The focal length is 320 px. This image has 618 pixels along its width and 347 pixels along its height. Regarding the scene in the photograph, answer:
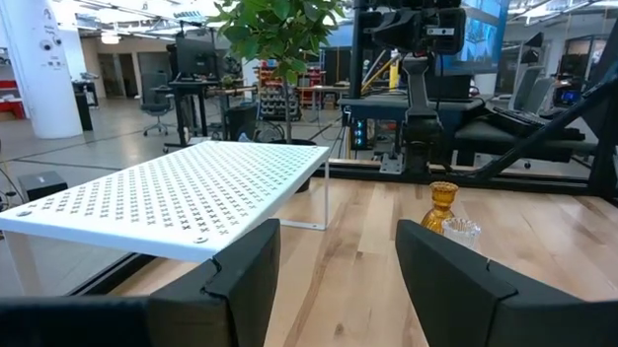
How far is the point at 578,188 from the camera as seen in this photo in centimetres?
64.5

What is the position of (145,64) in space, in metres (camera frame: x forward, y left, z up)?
(4.512, 2.308, 1.541)

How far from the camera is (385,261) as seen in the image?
0.435 m

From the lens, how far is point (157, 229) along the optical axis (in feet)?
0.706

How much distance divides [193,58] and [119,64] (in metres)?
2.192

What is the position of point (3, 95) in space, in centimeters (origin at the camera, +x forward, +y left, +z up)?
(418.7, 400.5, 102.9)

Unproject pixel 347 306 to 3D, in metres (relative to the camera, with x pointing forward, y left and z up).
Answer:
(0.359, -0.044, -0.150)

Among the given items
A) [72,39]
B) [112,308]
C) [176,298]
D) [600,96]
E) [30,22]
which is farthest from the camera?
[72,39]

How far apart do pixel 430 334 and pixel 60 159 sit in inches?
150.42

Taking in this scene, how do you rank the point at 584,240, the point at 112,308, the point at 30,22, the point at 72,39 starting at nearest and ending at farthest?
the point at 112,308, the point at 584,240, the point at 30,22, the point at 72,39

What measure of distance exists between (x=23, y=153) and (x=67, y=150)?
1.201ft

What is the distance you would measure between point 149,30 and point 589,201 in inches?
202.07

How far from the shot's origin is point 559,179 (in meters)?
0.674

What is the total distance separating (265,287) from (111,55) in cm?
562.4

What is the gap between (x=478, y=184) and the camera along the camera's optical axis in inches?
27.24

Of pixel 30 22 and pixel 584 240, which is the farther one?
pixel 30 22

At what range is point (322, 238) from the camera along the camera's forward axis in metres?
0.494

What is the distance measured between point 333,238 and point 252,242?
0.420 m

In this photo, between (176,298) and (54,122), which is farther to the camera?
(54,122)

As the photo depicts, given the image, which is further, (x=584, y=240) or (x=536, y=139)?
(x=536, y=139)

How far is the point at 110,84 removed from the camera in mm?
4788

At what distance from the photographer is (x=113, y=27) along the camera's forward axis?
4465 millimetres

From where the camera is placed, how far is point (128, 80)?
15.608 ft
